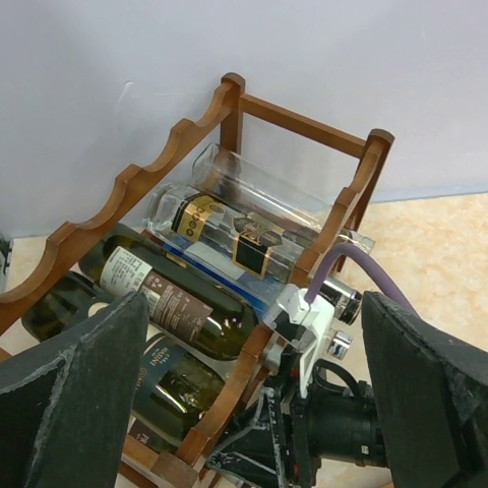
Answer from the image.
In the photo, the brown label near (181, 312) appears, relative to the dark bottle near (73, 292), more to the right.
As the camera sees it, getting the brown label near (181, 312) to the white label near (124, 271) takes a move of 0.061 m left, 0.041 m up and 0.008 m forward.
